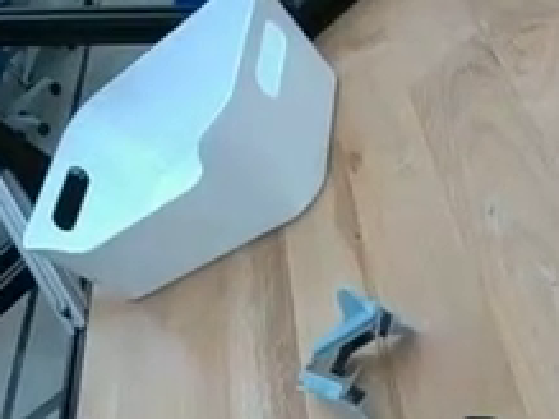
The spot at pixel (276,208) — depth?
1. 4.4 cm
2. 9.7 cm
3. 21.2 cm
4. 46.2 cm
4

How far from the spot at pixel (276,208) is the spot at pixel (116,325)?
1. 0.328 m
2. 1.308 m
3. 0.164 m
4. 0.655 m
3

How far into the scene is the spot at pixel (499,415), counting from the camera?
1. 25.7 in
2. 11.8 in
2

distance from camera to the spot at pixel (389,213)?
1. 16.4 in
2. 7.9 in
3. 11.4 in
1

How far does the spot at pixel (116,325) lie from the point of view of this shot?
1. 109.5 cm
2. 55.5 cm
2

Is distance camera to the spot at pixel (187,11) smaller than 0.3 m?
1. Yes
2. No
2

